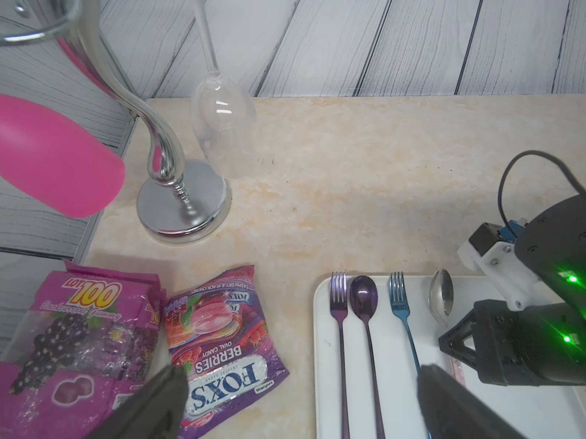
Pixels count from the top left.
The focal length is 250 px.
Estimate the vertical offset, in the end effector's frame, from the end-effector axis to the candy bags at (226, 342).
Move 153 mm down.
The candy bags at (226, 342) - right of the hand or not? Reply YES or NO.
NO
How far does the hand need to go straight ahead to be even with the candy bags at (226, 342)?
About 141 mm along the axis.
